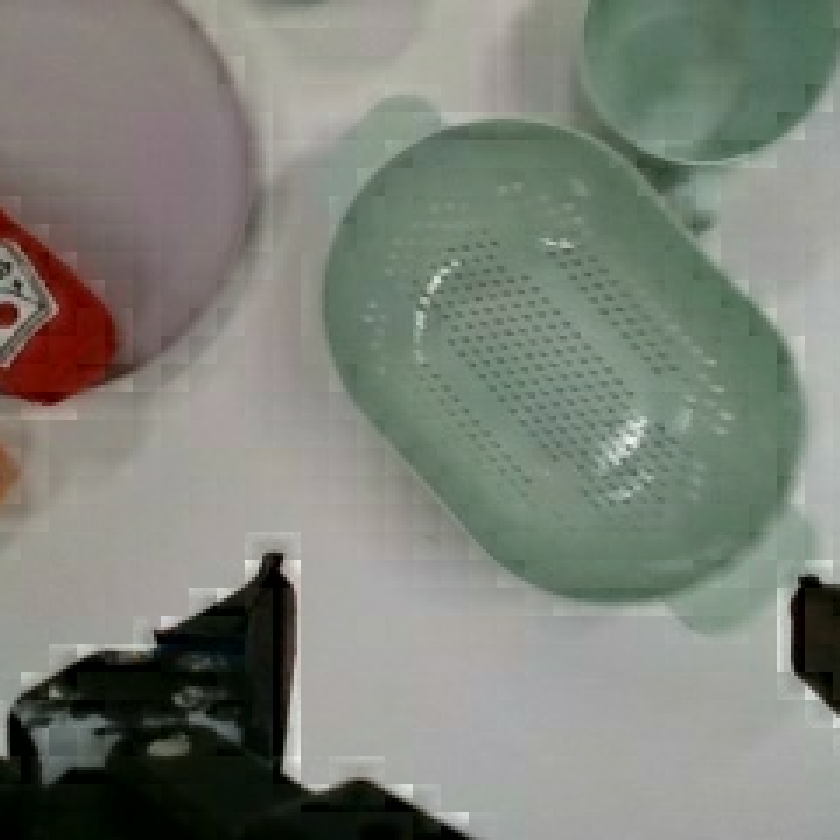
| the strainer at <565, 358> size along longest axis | 253 millimeters |
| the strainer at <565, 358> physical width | 171 millimeters |
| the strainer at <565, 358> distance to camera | 534 millimeters |
